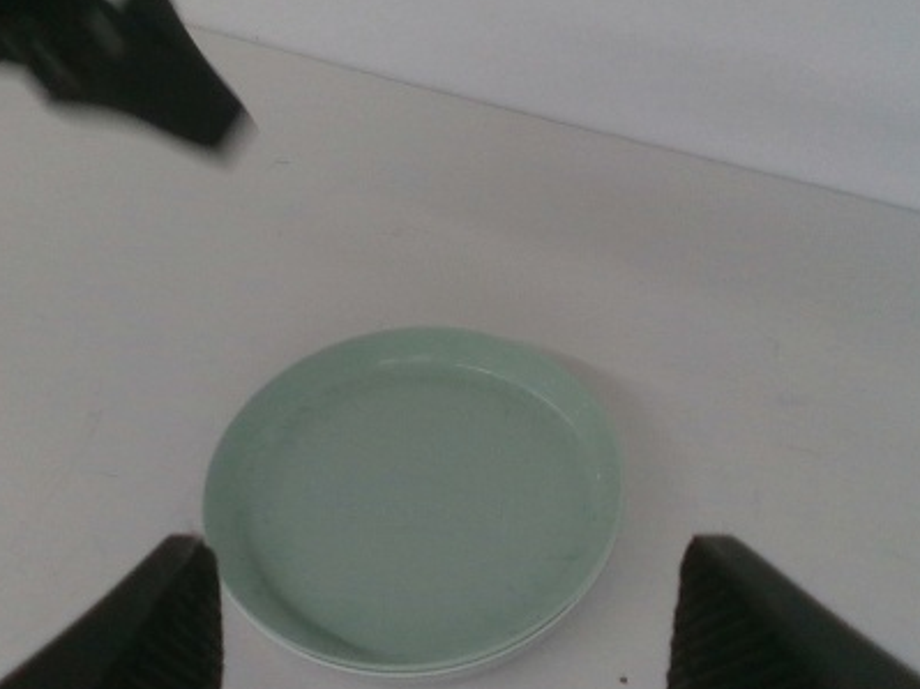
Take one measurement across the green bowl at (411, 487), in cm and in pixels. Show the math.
Real span ≈ 18.3 cm
Opposite edges: (206, 502), (619, 502)
Span in pixels = 619 - 206 = 413 px
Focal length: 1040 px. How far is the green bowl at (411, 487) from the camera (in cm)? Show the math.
Distance = focal length * real span / span in pixels = 1040 * 18.3 / 413 = 46.1 cm
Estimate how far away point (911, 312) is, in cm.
52.9
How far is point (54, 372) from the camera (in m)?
0.569
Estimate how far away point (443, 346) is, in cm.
53.5
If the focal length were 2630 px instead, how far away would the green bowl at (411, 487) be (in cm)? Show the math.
Distance = focal length * real span / span in pixels = 2630 * 18.3 / 413 = 116.5 cm
